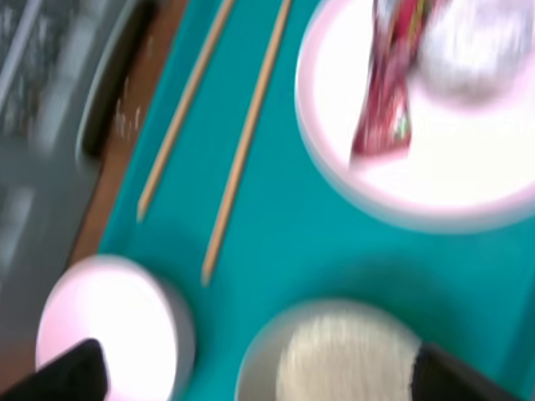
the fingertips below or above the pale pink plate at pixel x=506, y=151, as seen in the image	below
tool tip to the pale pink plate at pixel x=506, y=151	0.22 meters
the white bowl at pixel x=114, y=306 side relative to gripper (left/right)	left
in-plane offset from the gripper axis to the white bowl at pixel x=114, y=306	left: 0.11 meters, down: 0.13 meters
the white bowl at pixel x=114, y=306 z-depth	0.32 meters
